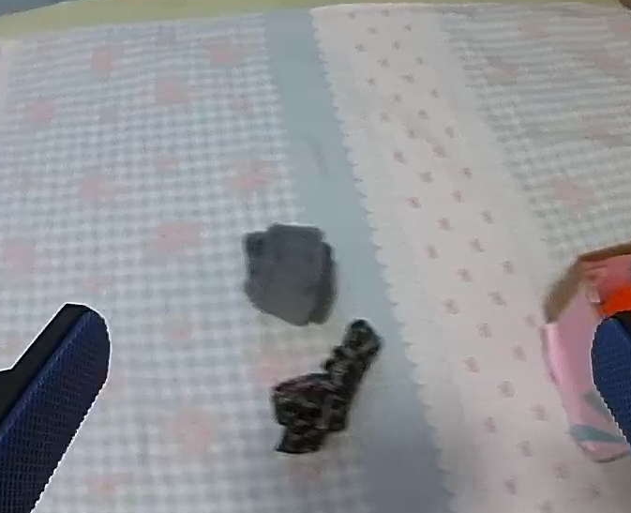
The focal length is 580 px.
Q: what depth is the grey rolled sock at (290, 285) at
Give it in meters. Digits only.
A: 0.46
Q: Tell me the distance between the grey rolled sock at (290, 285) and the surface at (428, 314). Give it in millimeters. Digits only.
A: 144
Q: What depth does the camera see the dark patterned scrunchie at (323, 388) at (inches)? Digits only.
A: 18
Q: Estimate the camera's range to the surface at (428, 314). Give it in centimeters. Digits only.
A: 53
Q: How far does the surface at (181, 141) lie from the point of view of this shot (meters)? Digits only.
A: 0.64
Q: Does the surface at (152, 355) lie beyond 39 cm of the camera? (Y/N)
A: Y
